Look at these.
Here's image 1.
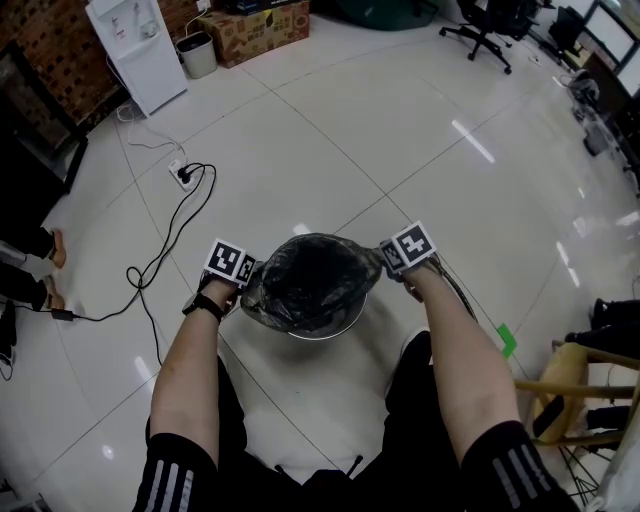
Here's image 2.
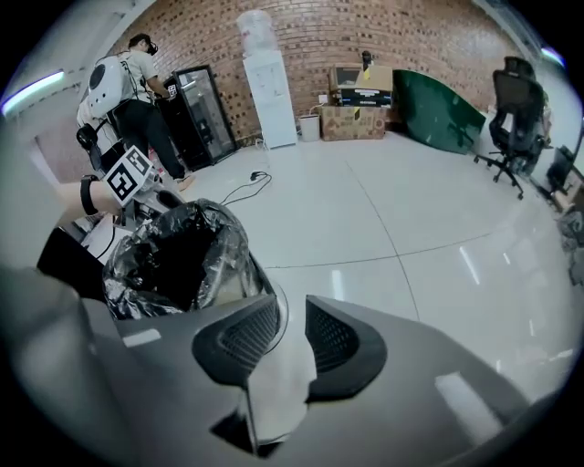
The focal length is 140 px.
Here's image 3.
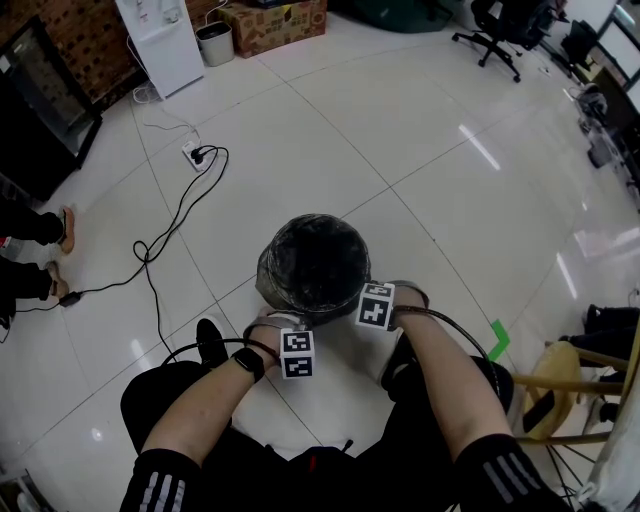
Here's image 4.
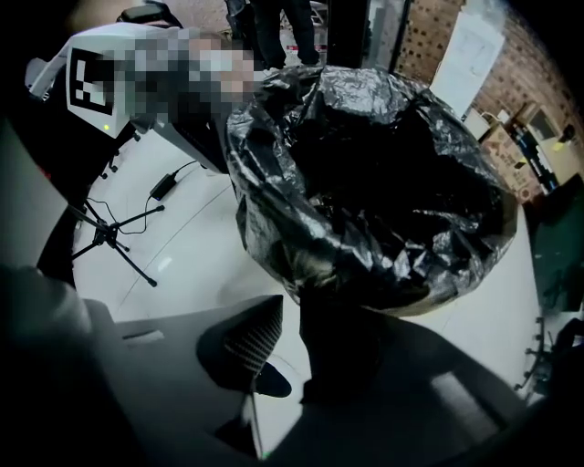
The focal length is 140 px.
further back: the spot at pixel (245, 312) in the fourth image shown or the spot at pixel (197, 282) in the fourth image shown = spot at pixel (197, 282) in the fourth image shown
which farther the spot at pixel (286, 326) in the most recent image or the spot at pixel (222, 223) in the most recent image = spot at pixel (222, 223) in the most recent image
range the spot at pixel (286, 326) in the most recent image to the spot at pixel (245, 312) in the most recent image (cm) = 28.5
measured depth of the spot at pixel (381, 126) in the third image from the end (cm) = 100.5
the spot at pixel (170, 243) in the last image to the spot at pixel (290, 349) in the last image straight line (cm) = 50.1
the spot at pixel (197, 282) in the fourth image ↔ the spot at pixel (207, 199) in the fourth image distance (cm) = 27.5
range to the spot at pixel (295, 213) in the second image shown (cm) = 58.4
